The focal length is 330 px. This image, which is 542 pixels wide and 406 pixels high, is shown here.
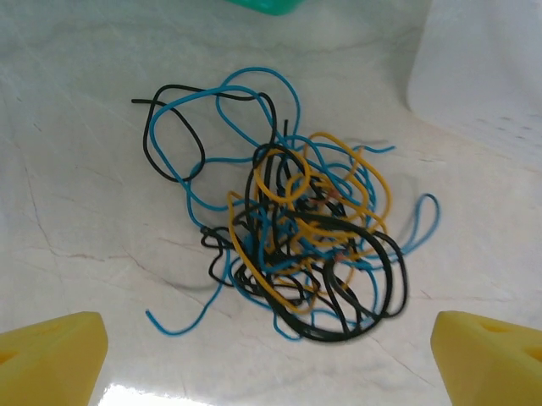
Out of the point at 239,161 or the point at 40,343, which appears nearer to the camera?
the point at 40,343

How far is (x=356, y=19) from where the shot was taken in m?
0.190

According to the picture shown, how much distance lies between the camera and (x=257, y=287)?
16.1 cm

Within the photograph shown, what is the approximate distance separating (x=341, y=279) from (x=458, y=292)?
0.243 ft

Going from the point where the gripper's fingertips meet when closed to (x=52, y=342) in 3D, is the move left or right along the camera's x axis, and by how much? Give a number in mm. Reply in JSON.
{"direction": "left", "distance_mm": 48}

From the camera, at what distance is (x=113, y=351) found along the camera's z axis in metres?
0.160

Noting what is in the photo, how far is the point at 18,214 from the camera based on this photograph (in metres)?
0.155

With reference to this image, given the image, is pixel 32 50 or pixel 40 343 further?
pixel 32 50

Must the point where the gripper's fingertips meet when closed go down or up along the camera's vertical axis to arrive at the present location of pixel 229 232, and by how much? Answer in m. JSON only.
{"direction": "up", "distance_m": 0.021}

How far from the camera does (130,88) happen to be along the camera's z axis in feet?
0.547

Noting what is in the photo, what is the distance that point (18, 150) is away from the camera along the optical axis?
156mm

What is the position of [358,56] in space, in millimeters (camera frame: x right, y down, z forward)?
(53, -85, 189)

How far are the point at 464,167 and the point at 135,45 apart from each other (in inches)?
7.78

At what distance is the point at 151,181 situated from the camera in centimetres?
16.7

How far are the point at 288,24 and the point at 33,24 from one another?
12.8cm

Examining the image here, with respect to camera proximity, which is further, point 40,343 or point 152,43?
point 152,43

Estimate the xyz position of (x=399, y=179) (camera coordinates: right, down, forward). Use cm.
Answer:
(7.7, -1.4, 19.1)

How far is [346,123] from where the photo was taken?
18.6cm

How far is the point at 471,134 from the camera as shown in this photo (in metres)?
0.172

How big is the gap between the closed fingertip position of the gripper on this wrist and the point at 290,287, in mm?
75

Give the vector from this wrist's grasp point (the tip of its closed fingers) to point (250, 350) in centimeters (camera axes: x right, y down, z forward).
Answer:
(-0.9, 4.1, 7.9)

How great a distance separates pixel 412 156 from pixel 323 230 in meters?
0.086

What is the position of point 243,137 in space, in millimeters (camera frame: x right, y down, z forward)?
(-12, -35, 176)

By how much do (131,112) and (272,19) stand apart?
0.091m

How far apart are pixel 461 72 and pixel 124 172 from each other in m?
0.155
